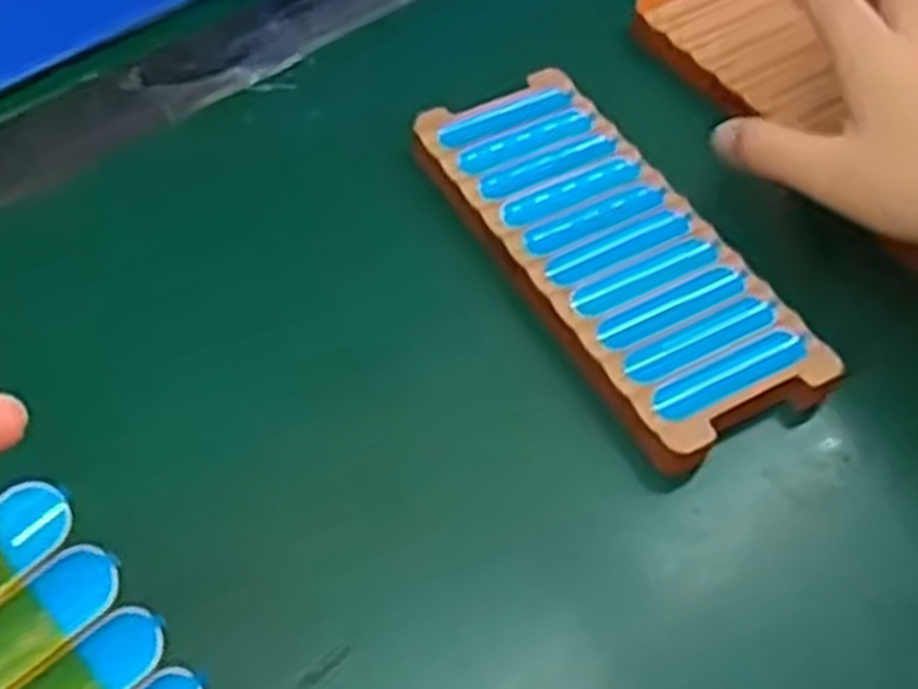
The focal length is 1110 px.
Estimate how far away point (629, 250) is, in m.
0.408
